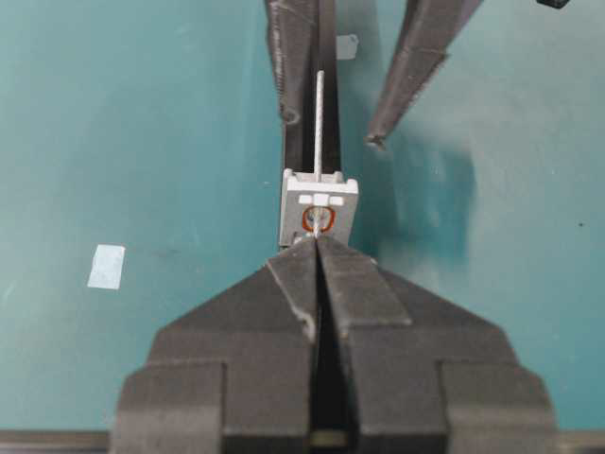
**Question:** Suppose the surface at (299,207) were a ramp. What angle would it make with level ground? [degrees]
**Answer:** 89

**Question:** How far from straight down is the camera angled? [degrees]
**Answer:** 36

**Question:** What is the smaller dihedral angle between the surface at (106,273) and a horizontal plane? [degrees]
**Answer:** 1

